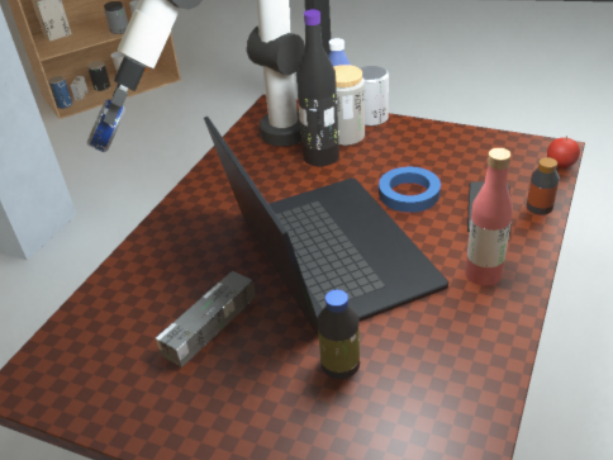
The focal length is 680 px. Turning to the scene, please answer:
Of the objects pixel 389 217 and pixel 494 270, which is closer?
pixel 494 270

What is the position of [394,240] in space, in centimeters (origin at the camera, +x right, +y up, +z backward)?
(15.3, -1.8, -118.4)

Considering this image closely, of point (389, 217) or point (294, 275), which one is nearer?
point (294, 275)

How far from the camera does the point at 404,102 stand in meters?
2.836

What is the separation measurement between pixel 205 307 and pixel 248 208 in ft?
0.594

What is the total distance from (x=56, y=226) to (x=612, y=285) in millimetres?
1746

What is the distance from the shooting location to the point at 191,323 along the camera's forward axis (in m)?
1.023

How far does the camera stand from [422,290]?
108.1cm

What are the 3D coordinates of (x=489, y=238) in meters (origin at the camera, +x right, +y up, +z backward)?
(0.279, -0.014, -1.036)

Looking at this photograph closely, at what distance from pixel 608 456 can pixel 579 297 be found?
517mm

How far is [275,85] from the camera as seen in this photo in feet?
4.606

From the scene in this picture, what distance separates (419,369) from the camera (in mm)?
973

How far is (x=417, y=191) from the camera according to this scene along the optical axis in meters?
1.310

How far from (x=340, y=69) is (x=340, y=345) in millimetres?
682

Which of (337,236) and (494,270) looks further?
(337,236)

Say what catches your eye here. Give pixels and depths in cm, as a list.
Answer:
- bottle (317, 98): 130.6 cm
- laptop (333, 243): 118.6 cm

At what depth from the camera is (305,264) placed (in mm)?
1150

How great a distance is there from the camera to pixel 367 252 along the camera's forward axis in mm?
1163
